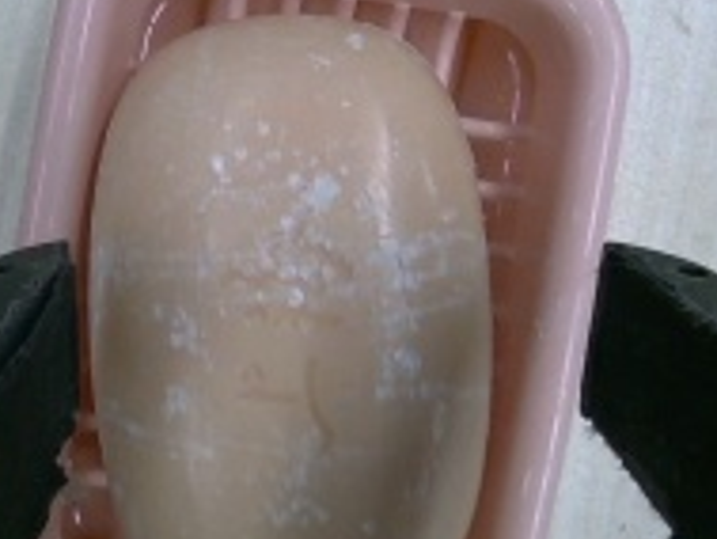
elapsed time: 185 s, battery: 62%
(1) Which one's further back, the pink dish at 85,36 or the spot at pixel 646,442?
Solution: the pink dish at 85,36
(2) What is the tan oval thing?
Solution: A bar of soap
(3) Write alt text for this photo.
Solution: A worn, tan bar of soap with whitish specks rests in a pink ridged dish.
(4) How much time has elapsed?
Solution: 185 seconds have elapsed.
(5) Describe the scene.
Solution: A tan, rounded bar of soap with whitish flecks and streaks sits in a glossy pink dish with raised ridges. The dish is on a pale surface, and dark gripper fingers show at the left and right edges.
